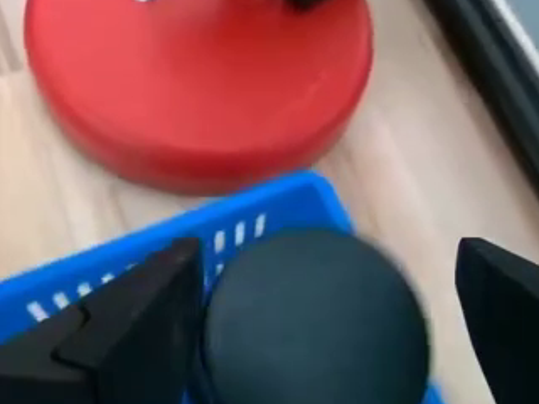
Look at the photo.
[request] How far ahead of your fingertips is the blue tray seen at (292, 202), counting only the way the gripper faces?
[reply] approximately 2.2 in
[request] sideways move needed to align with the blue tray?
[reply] left by 0.3 in
